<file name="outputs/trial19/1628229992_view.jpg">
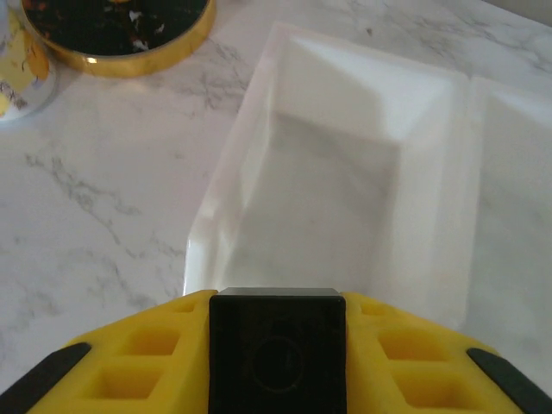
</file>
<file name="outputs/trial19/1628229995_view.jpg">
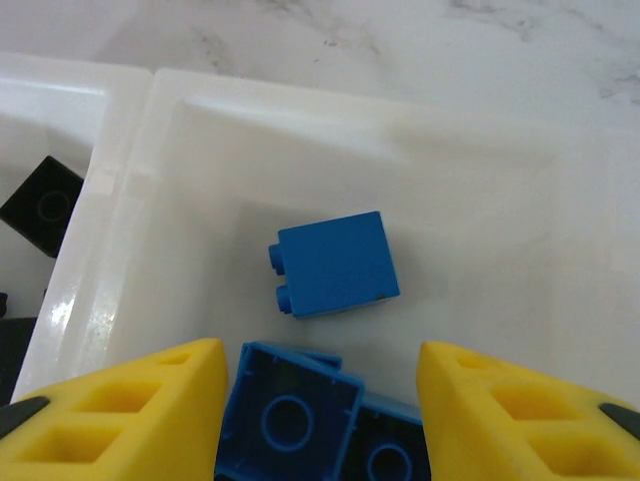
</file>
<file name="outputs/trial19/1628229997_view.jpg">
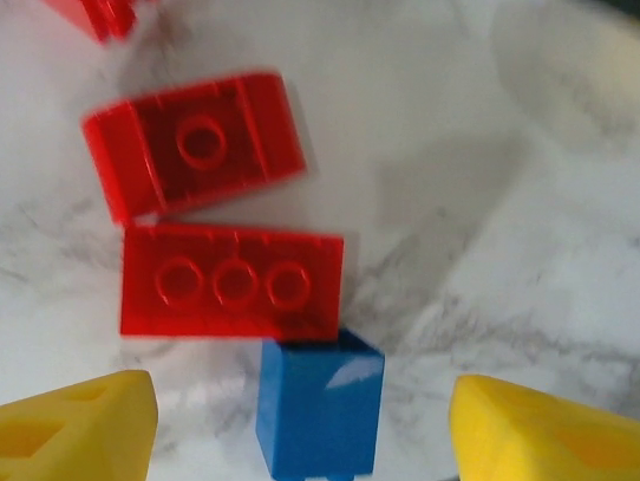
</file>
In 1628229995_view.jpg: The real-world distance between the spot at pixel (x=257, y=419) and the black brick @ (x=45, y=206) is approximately 12.2 cm.
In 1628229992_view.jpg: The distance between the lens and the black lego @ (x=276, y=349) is 7.6 cm.
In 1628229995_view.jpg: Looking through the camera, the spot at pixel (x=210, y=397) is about 8.4 cm away.
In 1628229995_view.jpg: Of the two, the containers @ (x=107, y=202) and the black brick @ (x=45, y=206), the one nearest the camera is the containers.
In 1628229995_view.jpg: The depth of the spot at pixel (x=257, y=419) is 11.6 cm.
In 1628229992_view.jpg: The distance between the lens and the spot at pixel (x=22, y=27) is 23.0 cm.
